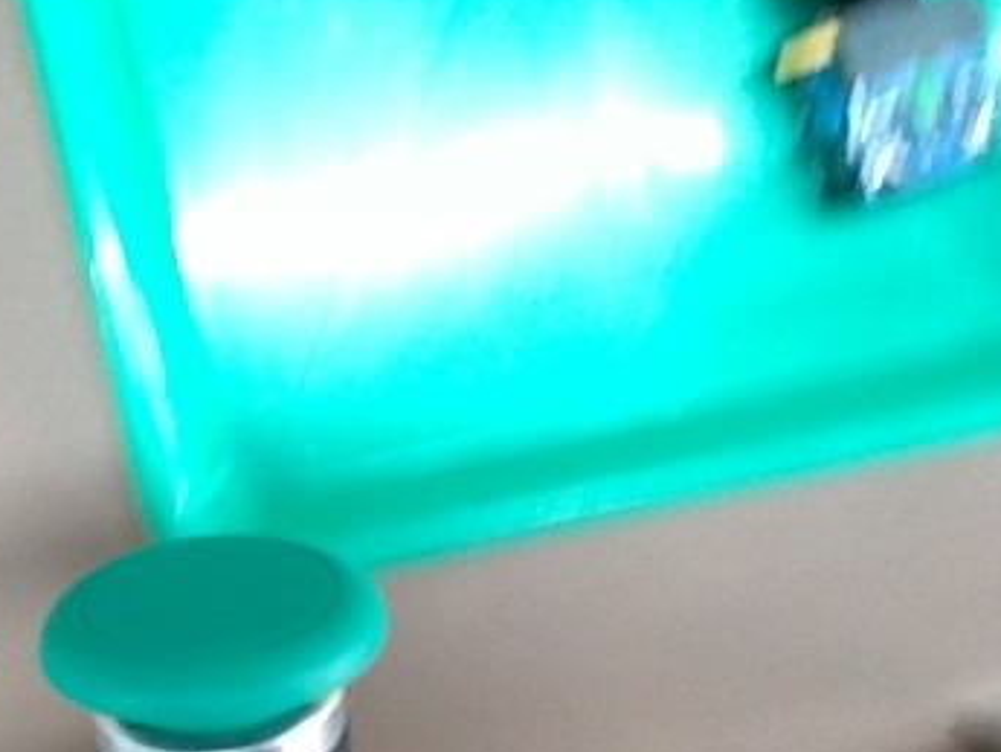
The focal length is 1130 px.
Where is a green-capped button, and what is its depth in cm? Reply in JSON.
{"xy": [195, 637], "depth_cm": 12.6}
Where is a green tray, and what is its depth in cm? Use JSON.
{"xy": [465, 254], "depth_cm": 27.9}
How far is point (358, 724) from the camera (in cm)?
29.8
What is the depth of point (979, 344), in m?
0.28
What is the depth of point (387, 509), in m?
0.28
